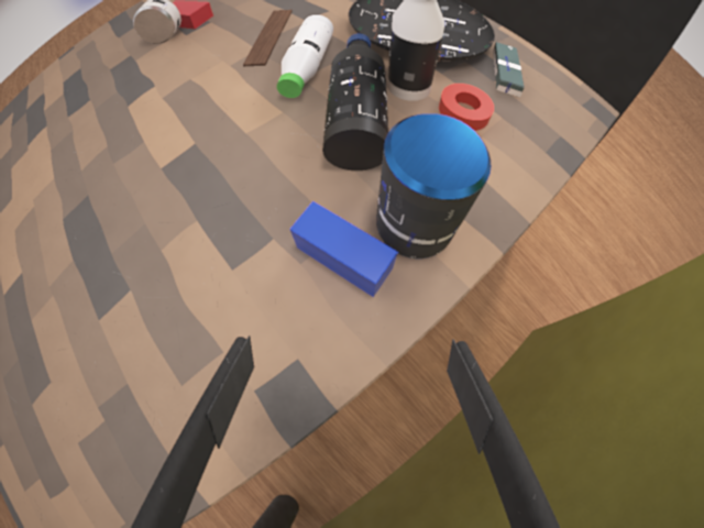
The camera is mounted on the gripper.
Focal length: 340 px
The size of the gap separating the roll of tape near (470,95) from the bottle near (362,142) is 66 mm.
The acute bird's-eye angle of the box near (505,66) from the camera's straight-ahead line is 14 degrees.
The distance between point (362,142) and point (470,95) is 174 mm.
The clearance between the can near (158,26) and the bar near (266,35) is 162 mm.
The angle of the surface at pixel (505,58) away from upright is 90 degrees.
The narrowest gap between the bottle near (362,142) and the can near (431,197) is 26 mm.
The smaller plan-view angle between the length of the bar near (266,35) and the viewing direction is 7 degrees.
